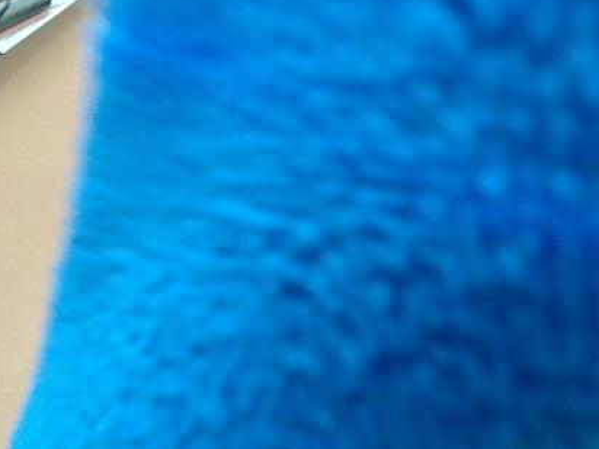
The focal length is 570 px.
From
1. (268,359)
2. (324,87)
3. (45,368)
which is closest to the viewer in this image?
(268,359)

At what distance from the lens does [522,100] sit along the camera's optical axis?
0.259 ft

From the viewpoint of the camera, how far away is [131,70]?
3.57 inches

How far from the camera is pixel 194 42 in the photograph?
0.09 meters

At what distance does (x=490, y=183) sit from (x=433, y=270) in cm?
2.1

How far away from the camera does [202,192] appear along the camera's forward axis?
0.284 feet

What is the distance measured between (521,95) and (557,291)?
3.1cm

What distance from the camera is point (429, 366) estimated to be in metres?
0.06

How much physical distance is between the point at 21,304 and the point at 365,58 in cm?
33.1

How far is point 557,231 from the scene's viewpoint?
87 millimetres

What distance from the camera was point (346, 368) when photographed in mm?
61

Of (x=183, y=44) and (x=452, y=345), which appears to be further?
(x=183, y=44)

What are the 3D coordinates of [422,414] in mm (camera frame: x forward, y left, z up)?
(65, -14, -22)

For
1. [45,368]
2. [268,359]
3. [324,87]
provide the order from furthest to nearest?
1. [45,368]
2. [324,87]
3. [268,359]

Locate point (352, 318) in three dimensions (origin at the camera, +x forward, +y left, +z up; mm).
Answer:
(67, -6, -11)

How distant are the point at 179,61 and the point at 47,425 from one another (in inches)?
2.43

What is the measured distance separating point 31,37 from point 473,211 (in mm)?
654

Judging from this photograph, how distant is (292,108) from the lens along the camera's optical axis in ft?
0.28

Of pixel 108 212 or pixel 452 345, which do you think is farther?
pixel 108 212

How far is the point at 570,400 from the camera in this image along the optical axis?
95 millimetres

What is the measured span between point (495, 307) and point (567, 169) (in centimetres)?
3.0

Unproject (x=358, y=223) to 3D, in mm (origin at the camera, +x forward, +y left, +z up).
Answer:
(80, -8, 0)

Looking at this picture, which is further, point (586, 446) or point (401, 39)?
point (586, 446)
